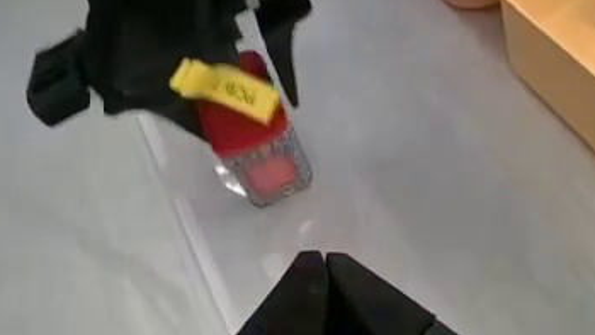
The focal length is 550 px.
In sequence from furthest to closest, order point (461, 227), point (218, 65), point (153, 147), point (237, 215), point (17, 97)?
point (17, 97) > point (153, 147) > point (237, 215) > point (461, 227) > point (218, 65)

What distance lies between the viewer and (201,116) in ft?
1.01

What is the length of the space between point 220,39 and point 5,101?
0.36 metres

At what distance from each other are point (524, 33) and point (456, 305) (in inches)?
6.40

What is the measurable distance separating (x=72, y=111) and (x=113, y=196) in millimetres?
145

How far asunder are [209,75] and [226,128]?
0.268ft

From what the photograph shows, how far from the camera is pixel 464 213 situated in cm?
34.8

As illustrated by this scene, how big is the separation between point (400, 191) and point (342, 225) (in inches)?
1.74

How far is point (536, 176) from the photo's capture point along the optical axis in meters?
0.35

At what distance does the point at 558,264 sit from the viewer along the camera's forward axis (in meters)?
0.32

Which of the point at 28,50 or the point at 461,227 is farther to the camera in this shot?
the point at 28,50

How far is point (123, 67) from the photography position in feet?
0.73

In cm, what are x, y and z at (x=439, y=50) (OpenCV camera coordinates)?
(10.3, -8.6, 41.0)

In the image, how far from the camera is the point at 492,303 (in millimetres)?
320

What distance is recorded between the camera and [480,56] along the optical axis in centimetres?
39.8

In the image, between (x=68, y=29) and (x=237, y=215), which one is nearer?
(x=237, y=215)

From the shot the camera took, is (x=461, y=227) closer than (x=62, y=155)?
Yes

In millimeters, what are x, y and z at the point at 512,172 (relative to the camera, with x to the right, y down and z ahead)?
(135, 3, 353)

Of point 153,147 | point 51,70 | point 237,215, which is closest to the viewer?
point 51,70

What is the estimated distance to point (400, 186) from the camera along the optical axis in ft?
1.20

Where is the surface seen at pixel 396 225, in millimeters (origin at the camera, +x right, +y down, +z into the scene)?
(63, 37, 355)

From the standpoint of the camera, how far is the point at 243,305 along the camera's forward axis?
1.159 feet

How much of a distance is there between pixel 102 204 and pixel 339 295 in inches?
14.39
